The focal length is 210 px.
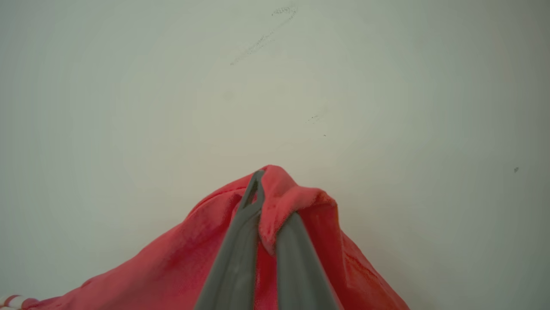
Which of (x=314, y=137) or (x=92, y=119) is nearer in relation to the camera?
(x=314, y=137)

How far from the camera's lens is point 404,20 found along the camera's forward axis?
0.913 ft

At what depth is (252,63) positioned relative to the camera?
318 mm

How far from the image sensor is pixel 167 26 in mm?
328

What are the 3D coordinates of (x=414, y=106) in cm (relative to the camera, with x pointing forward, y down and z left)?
(28.8, -6.5, -19.2)

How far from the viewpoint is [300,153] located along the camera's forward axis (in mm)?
324

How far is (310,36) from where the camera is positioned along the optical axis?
301mm

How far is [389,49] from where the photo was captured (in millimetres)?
284

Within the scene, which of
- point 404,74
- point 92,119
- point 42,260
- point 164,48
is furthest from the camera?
point 42,260

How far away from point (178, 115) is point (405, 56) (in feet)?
1.154

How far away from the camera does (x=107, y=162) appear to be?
0.382 metres

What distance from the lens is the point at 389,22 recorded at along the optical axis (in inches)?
11.02

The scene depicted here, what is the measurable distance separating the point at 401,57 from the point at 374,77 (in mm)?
43

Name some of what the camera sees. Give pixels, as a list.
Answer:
- garment (172, 266)

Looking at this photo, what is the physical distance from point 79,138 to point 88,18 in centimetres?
20.8

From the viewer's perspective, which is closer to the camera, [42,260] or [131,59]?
[131,59]

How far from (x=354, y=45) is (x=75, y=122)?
48.6 centimetres

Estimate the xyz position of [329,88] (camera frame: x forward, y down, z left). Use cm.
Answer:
(30.5, -9.5, -7.9)
